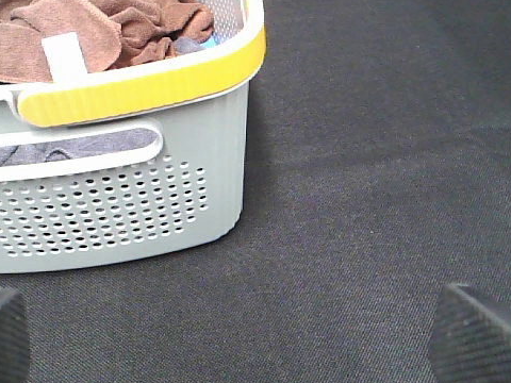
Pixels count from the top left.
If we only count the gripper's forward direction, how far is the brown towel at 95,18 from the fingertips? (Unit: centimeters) 35 centimeters
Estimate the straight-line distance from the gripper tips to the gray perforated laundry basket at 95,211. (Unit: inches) 10 inches
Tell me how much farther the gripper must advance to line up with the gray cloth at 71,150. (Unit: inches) 11 inches
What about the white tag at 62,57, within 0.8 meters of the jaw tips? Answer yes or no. yes
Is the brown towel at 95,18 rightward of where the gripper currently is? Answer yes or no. no
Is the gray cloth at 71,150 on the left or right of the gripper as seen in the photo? left
